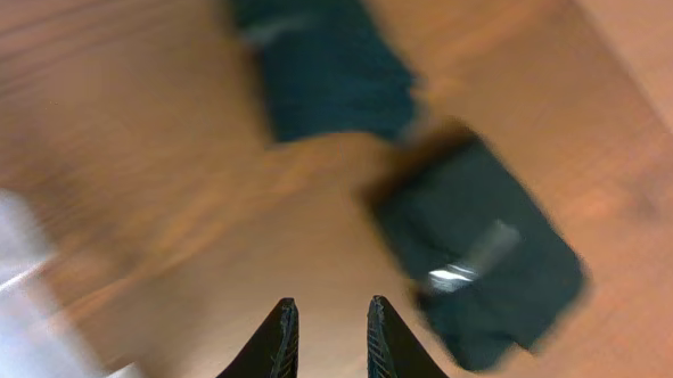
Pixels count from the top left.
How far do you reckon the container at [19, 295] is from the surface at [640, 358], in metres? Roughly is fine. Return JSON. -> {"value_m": 0.54}
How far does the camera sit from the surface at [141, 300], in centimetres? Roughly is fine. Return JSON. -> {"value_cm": 29}
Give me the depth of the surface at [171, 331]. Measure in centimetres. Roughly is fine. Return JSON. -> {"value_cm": 29}
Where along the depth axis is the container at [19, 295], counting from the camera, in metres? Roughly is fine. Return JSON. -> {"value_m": 0.28}
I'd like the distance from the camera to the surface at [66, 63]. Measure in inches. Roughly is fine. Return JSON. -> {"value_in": 12}
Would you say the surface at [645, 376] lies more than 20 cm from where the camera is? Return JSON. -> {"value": true}
